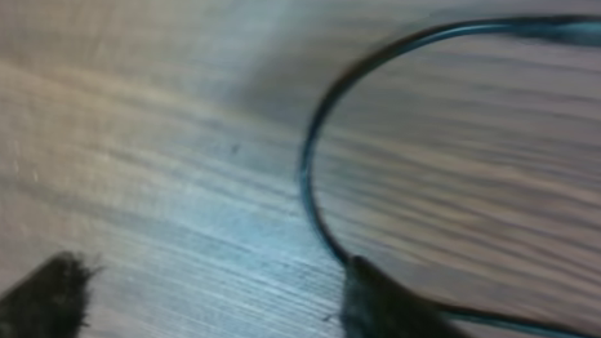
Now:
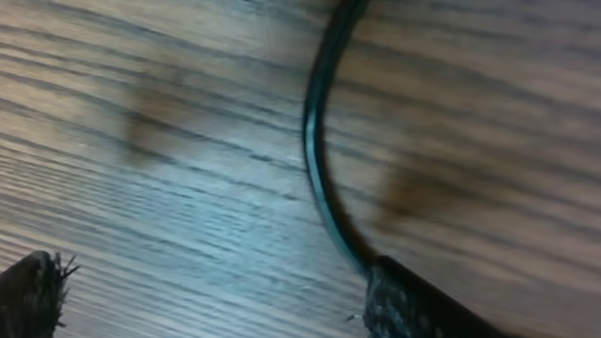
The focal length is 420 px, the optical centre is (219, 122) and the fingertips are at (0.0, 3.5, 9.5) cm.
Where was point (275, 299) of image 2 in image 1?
[286, 279]
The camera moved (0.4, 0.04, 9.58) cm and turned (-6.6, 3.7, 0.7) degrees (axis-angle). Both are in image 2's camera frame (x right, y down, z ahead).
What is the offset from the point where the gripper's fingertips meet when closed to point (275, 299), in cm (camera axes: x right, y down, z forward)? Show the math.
Same point in image 1: (286, 279)
Lens distortion: small
Without the rotation = (286, 279) rotated by (6.6, -3.7, -0.7) degrees = (258, 224)
Parallax in y = 224 − 299 = -75 px
Pixels from centre = 224 − 122 = 102 px
Depth = (focal length × move down − pixels from centre × move ahead) / parallax = (420 × 0.04 − 102 × 9.58) / (-75) = (16.8 − 977.16) / (-75) = -960.36 / (-75) = 12.8 cm
Right of the camera = (x − centre x) × depth / focal length = (275 − 219) × 12.8 / 420 = 1.7 cm
Down from the camera = (y − centre y) × depth / focal length = (299 − 122) × 12.8 / 420 = 5.4 cm
From the fingertips = (right, down, depth) − fingertips = (1.7, 5.4, 12.8) − (0.0, 3.5, 9.5) = (1.7, 1.9, 3.3) cm
Between the fingers? no
